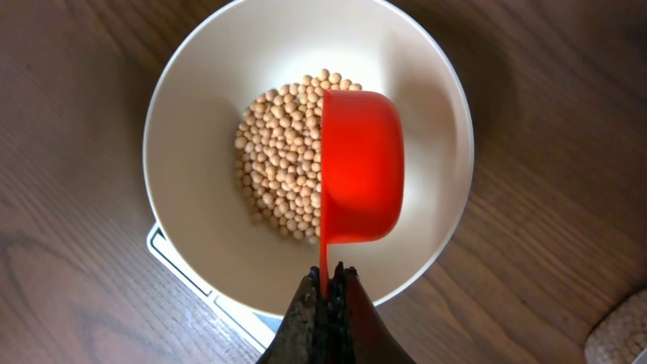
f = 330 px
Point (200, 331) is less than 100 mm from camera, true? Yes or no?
No

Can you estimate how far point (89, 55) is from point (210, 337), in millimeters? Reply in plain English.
As the crow flies, point (210, 337) to point (89, 55) is 274 mm.

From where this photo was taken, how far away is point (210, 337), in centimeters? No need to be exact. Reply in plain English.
The distance between the lens and point (210, 337) is 28 cm.

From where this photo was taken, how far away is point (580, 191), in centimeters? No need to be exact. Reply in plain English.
The depth of point (580, 191) is 23 cm.

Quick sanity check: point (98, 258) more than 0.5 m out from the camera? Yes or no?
No

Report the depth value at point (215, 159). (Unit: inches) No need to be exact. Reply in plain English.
The camera sees point (215, 159) at a depth of 8 in.

